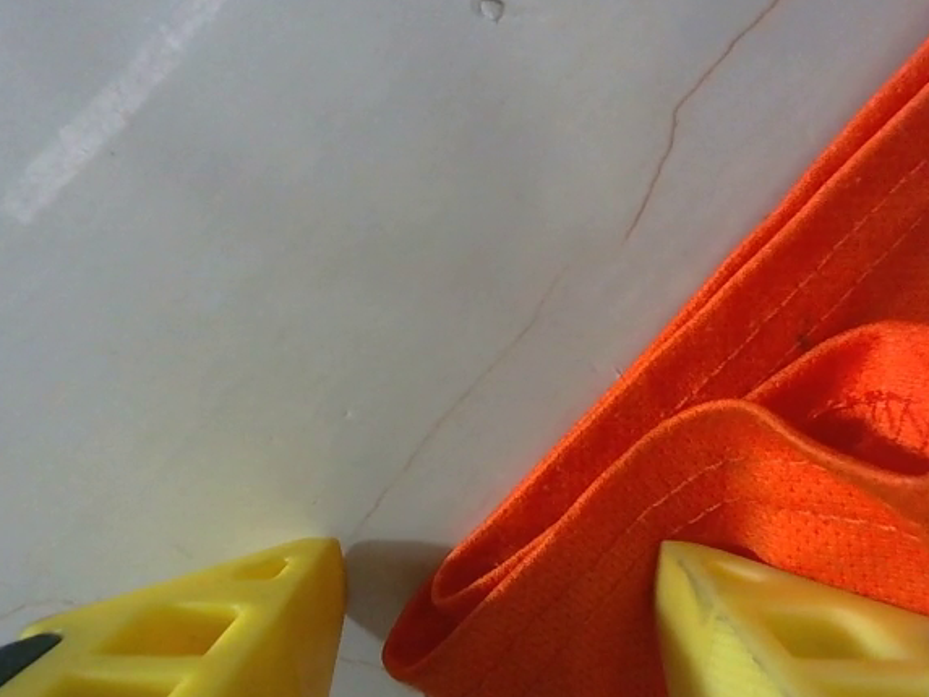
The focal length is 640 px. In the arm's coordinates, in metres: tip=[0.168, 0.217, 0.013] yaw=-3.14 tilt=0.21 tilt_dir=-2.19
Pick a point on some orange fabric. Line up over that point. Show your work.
Orange fabric: at (814, 423)
Going straight down, the gripper lands at: (502, 569)
Error right in the picture ~ 0.041 m
Error up in the picture ~ 0.025 m
Picture right, in the arm's axes = (cos(yaw), sin(yaw)) = (cos(-3.14), sin(-3.14)) = (-1.000, -0.002)
Picture up, in the arm's axes = (-sin(yaw), cos(yaw)) = (0.002, -1.000)
Move = error right * picture right + error up * picture up = 0.041 * (-1.000, -0.002) + 0.025 * (0.002, -1.000) = (-0.041, -0.025) m
New position = tip + move = (0.168, 0.217) + (-0.041, -0.025) = (0.127, 0.192) m
Distance to move = sqrt((-0.041)**2 + (-0.025)**2) = 0.048 m
Lined up before moving (within 0.02 m)? 0.048 >= 0.02, so no
